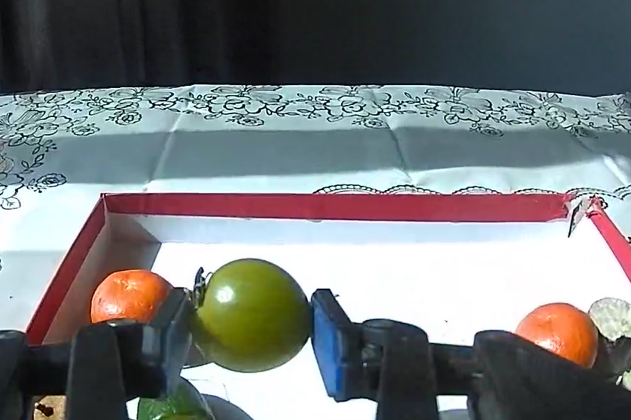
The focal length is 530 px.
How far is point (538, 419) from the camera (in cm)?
6.0
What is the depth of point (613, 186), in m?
0.385
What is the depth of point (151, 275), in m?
0.249
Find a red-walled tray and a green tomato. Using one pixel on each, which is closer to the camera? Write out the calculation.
Red-walled tray: pixel (332, 207), depth ≈ 31.8 cm
Green tomato: pixel (254, 313), depth ≈ 12.8 cm
Compare the depths: 12.8 < 31.8
Answer: green tomato
